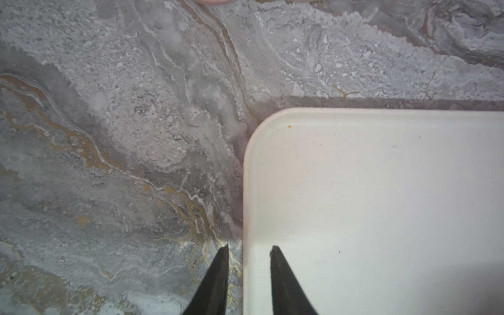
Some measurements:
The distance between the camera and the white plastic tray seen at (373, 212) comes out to 13.2 centimeters.
